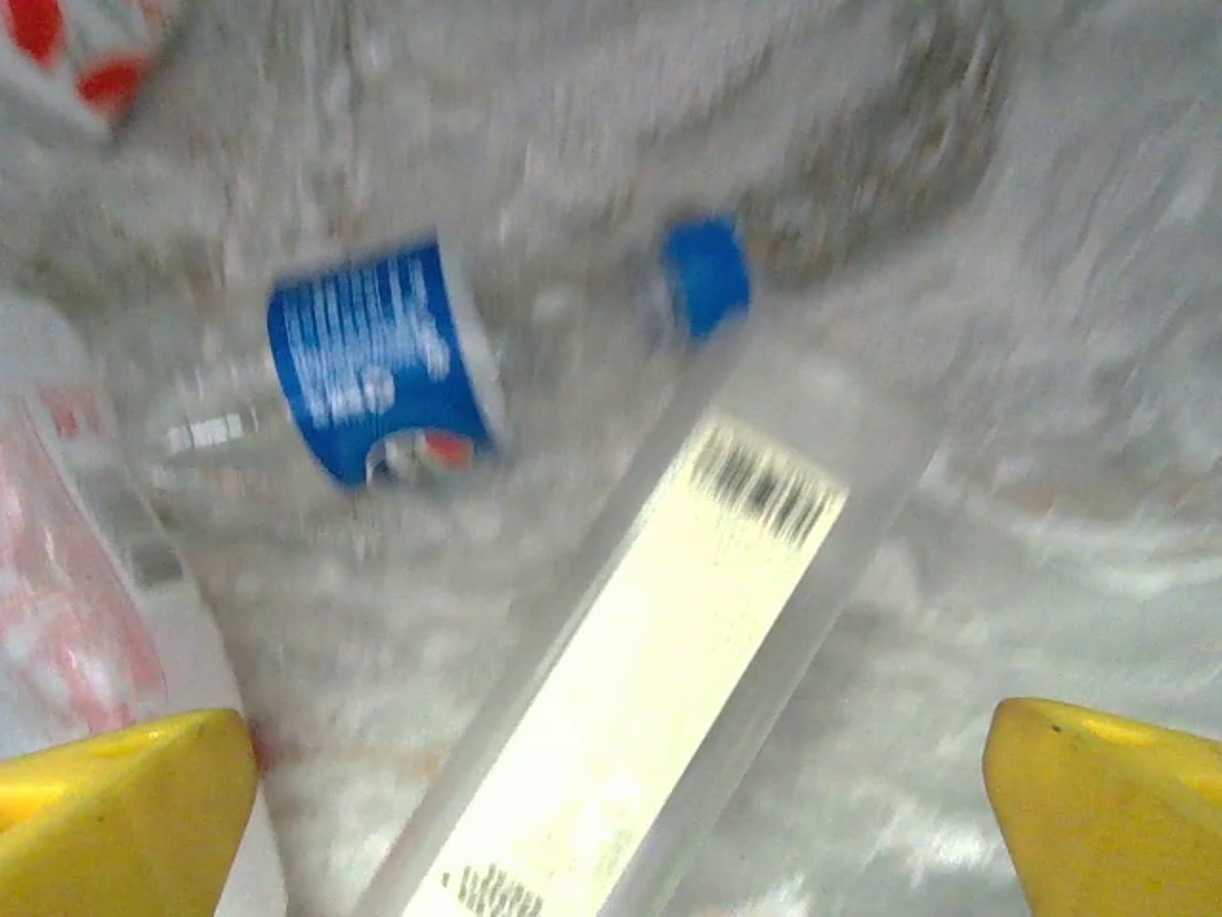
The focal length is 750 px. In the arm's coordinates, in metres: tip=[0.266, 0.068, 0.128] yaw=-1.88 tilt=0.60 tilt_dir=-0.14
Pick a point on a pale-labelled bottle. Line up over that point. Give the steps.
Pale-labelled bottle: pixel (669, 650)
Where the gripper would land: (653, 678)
Error right in the image ≈ 0.003 m
Error up in the image ≈ 0.005 m
Image right, in the arm's axes = (cos(yaw), sin(yaw)) = (cos(-1.88), sin(-1.88)) = (-0.304, -0.953)
Image up, in the arm's axes = (-sin(yaw), cos(yaw)) = (0.953, -0.304)
Move = error right × image right + error up × image up = 0.003 × (-0.304, -0.953) + 0.005 × (0.953, -0.304) = (0.004, -0.004) m
New position = tip + move = (0.266, 0.068) + (0.004, -0.004) = (0.270, 0.064) m
Length of the move = √(0.004² + (-0.004)²) = 0.006 m
Lined up before the move (within 0.02 m)? 0.006 < 0.02, so yes
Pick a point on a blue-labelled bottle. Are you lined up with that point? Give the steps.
Blue-labelled bottle: pixel (380, 363)
Where the gripper would land: (653, 678)
Error right in the image ≈ -0.061 m
Error up in the image ≈ 0.069 m
Image right, in the arm's axes = (cos(yaw), sin(yaw)) = (cos(-1.88), sin(-1.88)) = (-0.304, -0.953)
Image up, in the arm's axes = (-sin(yaw), cos(yaw)) = (0.953, -0.304)
Move = error right × image right + error up × image up = -0.061 × (-0.304, -0.953) + 0.069 × (0.953, -0.304) = (0.084, 0.037) m
New position = tip + move = (0.266, 0.068) + (0.084, 0.037) = (0.350, 0.105) m
Length of the move = √(0.084² + 0.037²) = 0.092 m
Lined up (within 0.02 m)? 0.092 ≥ 0.02, so no
